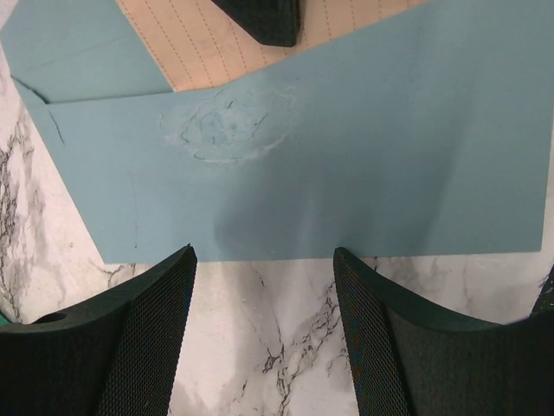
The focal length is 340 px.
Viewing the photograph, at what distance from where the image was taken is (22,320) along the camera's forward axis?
0.837 feet

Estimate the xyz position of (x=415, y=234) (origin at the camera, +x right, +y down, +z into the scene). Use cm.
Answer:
(5.5, 0.9, 13.8)

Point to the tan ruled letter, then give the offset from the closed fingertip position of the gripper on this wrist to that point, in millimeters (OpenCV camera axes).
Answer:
[199, 48], offset (-27, -88, -8)

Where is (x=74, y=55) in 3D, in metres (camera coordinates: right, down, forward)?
(-0.105, -0.080, 0.172)

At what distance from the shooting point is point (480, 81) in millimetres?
116

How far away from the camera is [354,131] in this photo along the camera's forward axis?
13.4 centimetres

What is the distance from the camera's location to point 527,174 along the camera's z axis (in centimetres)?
11.9

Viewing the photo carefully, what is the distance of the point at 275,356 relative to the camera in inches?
7.12

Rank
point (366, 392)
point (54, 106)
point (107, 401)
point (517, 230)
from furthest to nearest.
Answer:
1. point (54, 106)
2. point (517, 230)
3. point (366, 392)
4. point (107, 401)

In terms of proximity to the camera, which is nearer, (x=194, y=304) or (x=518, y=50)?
(x=518, y=50)

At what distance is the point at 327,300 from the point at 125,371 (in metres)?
0.099

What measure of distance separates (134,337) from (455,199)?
119mm

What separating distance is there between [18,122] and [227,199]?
0.468 feet

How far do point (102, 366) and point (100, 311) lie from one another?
0.53 inches

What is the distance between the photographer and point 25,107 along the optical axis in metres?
0.194

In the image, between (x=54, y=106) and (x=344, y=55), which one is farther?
(x=54, y=106)

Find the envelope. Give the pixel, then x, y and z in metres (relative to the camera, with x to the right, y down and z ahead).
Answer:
[363, 147], at (0.033, -0.026, 0.135)

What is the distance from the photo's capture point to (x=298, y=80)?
13.6 cm

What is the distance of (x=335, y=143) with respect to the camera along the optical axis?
0.453 feet
